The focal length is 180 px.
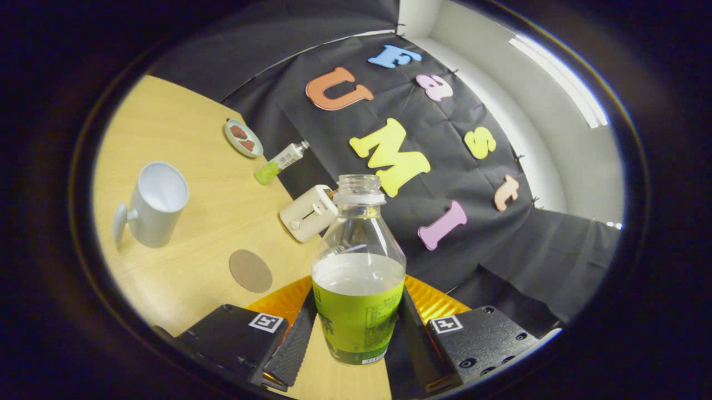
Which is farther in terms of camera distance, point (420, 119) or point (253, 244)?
point (420, 119)

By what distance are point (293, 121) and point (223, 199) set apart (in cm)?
56.5

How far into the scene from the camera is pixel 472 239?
34.18 inches

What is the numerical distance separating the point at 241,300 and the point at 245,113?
0.944 m

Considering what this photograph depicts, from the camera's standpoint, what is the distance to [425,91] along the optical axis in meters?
0.733

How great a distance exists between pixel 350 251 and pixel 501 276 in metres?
1.056

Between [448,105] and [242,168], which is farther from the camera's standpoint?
[448,105]

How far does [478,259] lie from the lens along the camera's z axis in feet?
2.835

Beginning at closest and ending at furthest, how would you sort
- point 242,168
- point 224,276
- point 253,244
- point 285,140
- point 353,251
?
point 353,251 → point 224,276 → point 253,244 → point 242,168 → point 285,140

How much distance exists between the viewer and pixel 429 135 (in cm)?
77.4

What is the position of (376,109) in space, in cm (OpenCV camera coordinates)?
(7.6, -52.0, 75.0)

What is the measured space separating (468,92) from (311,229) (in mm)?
1226

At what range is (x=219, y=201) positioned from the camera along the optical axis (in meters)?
0.314

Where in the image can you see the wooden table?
(166,116)

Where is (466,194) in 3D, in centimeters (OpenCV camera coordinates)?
(54.7, -5.7, 81.5)

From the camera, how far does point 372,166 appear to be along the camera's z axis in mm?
785

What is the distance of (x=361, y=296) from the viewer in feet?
0.305

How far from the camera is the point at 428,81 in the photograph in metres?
0.725
